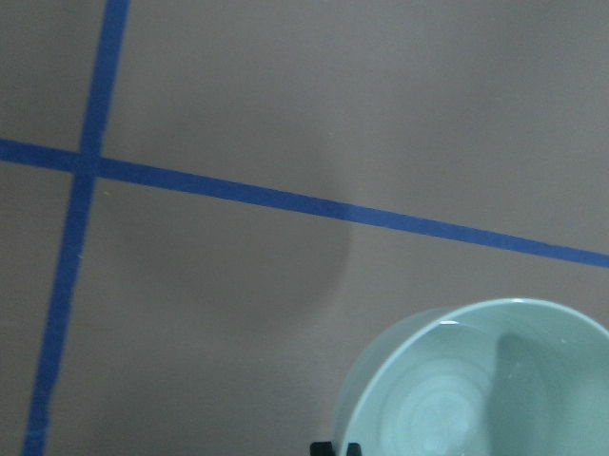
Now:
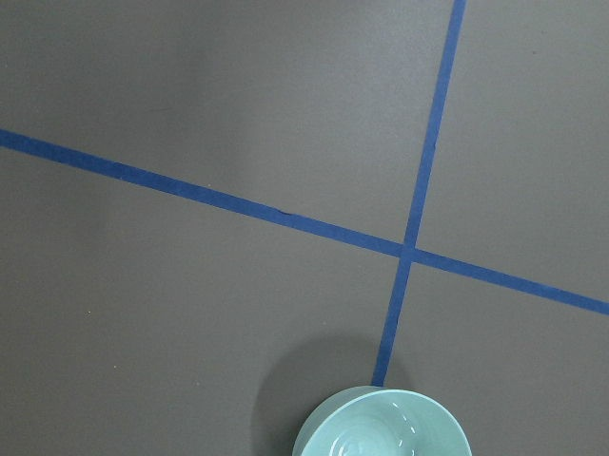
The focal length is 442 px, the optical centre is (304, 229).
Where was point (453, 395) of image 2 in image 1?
out of view
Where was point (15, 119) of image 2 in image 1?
[341, 188]
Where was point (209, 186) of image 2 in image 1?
[497, 230]
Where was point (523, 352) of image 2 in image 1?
out of view
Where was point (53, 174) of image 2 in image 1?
[375, 238]
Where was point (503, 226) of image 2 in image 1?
out of view
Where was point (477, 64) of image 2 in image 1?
out of view
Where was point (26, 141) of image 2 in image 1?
[351, 209]
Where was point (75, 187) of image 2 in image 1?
[393, 248]
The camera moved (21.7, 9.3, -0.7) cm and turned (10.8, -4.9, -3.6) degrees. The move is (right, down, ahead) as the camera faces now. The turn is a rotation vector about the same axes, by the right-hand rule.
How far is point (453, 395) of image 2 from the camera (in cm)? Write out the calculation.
Match in image 1: out of view, so can't triangulate
Depth by eye ≈ 32.8 cm
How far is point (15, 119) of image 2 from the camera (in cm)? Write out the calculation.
Match in image 1: (341, 188)
Lens distortion: small
With the camera's turn undone = (341, 188) rotated by (-10.8, 4.9, 3.6) degrees = (379, 275)
Parallax in x = 379 - 15 = 364 px
Pixels from centre = 379 - 304 = 75 px
Depth = (focal length × move right - pixels from centre × move ahead) / parallax = (442 × 21.7 - 75 × (-0.7)) / 364 = (9591.4 - (-52.5)) / 364 = 9643.9 / 364 = 26.5 cm
